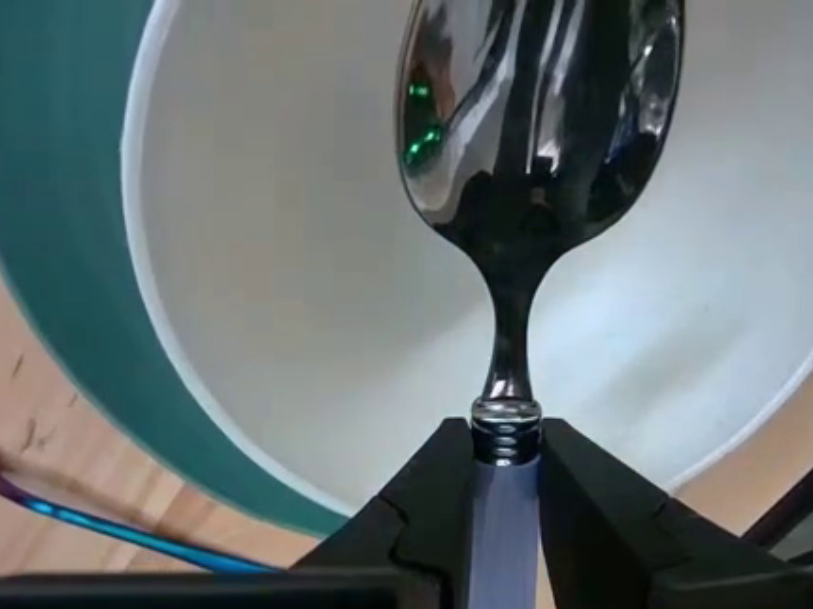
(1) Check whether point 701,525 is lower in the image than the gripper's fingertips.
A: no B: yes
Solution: B
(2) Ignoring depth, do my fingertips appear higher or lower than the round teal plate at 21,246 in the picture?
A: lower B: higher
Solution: A
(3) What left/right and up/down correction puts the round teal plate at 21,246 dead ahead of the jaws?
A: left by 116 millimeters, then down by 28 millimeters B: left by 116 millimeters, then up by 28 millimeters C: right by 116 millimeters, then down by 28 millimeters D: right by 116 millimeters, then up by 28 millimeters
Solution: B
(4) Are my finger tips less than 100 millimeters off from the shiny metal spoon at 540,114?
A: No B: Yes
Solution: B
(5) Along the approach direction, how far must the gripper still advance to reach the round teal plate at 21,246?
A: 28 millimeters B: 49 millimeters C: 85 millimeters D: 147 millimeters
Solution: B
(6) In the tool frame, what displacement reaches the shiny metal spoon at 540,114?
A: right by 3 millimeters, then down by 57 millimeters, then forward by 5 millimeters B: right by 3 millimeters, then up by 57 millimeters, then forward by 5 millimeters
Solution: B
